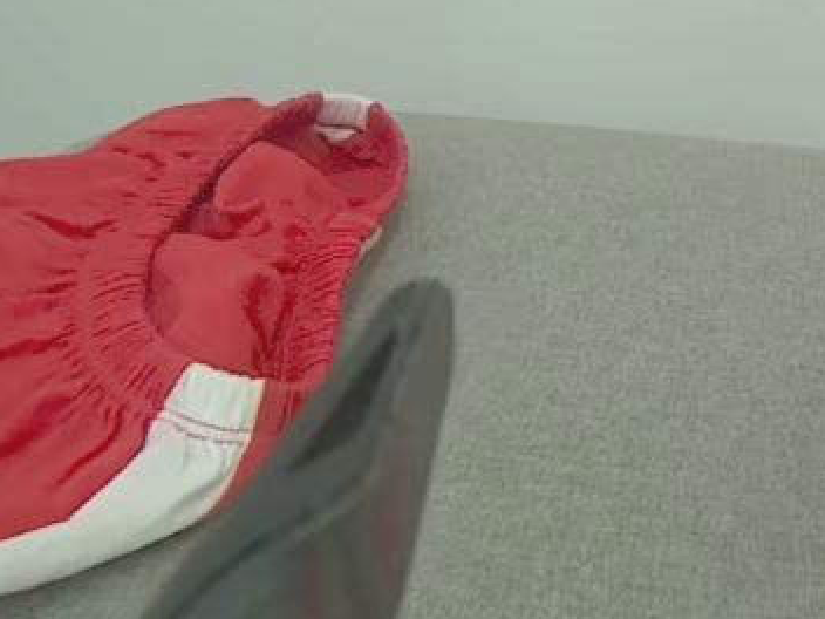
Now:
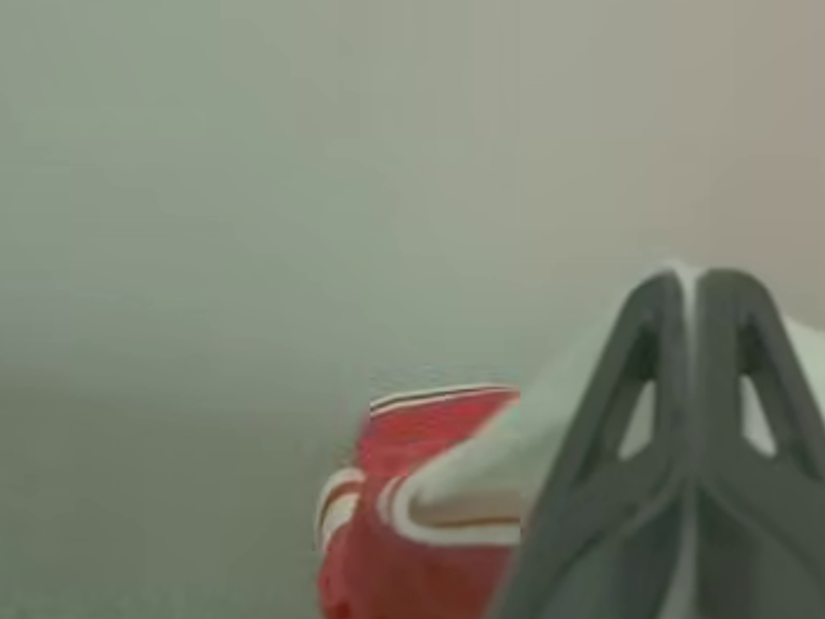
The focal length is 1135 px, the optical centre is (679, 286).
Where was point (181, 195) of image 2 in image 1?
[727, 41]
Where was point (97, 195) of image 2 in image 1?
[670, 49]
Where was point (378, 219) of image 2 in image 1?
out of view
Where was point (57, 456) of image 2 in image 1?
[712, 155]
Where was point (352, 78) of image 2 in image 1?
out of view
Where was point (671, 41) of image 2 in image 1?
out of view
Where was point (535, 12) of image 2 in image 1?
out of view
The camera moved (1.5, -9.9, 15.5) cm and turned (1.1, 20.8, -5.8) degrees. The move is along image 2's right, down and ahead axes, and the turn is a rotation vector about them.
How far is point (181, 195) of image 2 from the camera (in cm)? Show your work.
In image 1: (727, 41)
Lens distortion: small
With the camera's turn undone = (727, 41) rotated by (-1.1, -20.8, 5.8) degrees = (329, 37)
Shift in y = 37 − 195 = -158 px
Pixels from centre = 37 − 286 = -249 px
Depth = (focal length × move down − pixels from centre × move ahead) / shift = (1135 × (-9.9) − (-249) × 15.5) / (-158) = (-11236.5 − (-3859.5)) / (-158) = -7377 / (-158) = 46.7 cm
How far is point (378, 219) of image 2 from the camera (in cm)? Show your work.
In image 1: out of view, so can't triangulate
Estimated depth ≈ 49.0 cm
